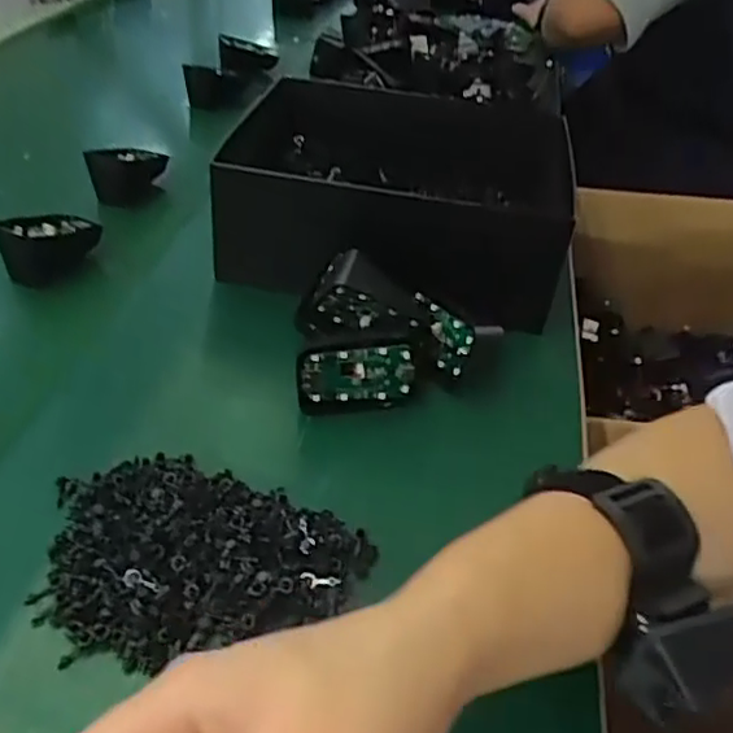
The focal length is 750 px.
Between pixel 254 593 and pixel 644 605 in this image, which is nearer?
pixel 644 605

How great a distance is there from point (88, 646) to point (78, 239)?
307mm

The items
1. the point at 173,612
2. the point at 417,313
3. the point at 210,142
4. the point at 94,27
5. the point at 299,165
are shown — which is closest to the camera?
the point at 173,612

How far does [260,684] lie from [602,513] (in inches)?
5.77

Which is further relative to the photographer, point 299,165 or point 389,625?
point 299,165

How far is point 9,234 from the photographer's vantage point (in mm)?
482

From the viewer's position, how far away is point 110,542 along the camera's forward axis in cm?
32.9

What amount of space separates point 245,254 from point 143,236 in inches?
6.47

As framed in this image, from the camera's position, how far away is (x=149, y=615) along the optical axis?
31.0cm

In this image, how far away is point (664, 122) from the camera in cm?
96.2

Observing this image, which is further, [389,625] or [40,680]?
[40,680]

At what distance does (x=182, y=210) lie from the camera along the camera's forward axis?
0.638m

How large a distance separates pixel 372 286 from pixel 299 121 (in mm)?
248

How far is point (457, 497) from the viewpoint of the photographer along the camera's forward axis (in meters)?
0.494

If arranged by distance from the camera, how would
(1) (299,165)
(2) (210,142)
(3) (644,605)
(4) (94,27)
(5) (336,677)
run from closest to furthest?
(5) (336,677)
(3) (644,605)
(1) (299,165)
(2) (210,142)
(4) (94,27)

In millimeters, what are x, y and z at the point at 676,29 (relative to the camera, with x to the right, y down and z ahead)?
(331, -361, 812)

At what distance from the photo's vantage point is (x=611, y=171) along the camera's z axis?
3.337 feet

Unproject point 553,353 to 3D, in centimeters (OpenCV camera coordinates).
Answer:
(12.8, -0.9, 51.6)

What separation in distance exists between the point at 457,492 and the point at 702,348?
530 millimetres

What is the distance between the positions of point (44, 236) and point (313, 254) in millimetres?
184

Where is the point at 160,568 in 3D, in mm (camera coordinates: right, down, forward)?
(-89, 88, 323)

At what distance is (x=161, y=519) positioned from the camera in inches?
13.51

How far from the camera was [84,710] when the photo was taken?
287mm
